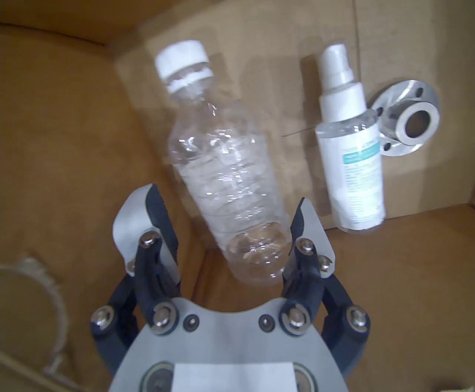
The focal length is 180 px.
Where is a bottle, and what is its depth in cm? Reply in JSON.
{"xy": [349, 131], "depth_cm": 10.5}
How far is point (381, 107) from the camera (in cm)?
12.2
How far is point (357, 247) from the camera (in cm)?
15.6
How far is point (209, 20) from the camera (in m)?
0.12
